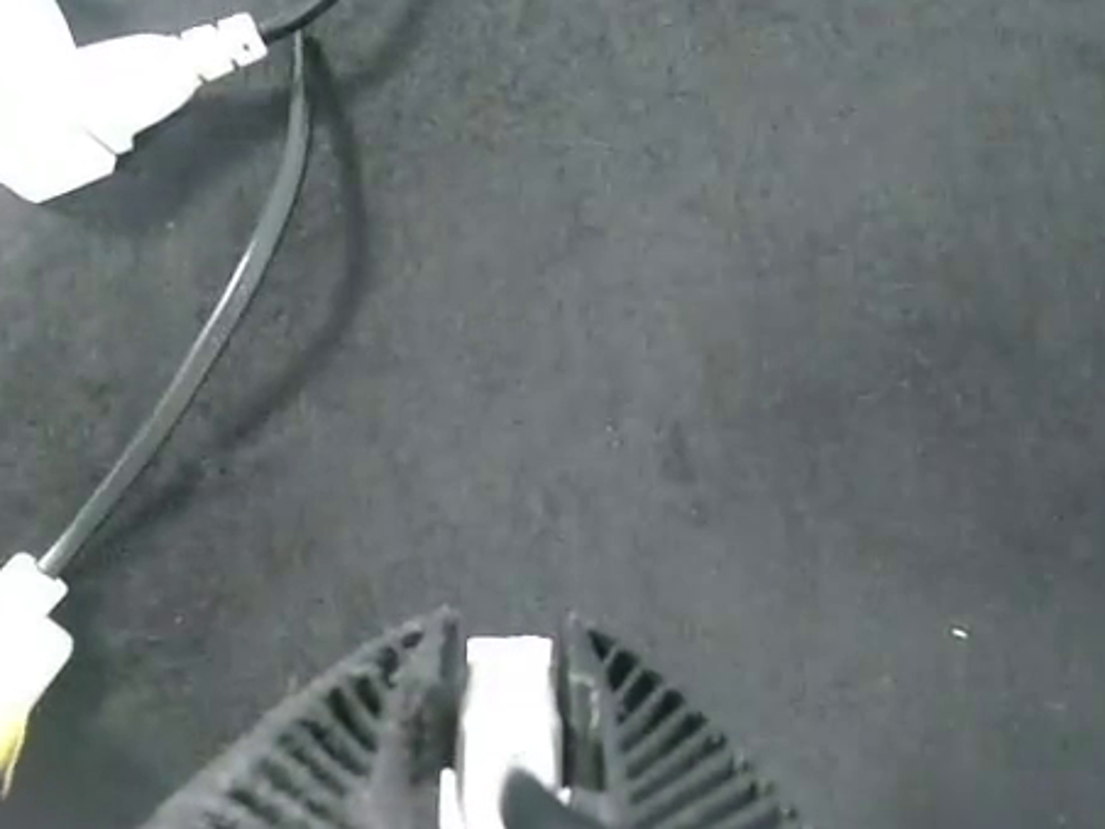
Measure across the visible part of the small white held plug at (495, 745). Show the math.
True size ≈ 1.1 cm
Edge pixels: (455, 745), (561, 745)
Size in the image = 561 - 455 = 106 px
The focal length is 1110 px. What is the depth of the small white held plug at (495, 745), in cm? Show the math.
Distance from the camera = focal length × true size / size in the image = 1110 × 1.1 / 106 = 11.5 cm
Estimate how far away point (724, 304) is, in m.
0.223
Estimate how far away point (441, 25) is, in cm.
22.8
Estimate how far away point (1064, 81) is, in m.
0.224
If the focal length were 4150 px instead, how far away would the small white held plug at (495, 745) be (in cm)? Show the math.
Distance from the camera = focal length × true size / size in the image = 4150 × 1.1 / 106 = 43.1 cm
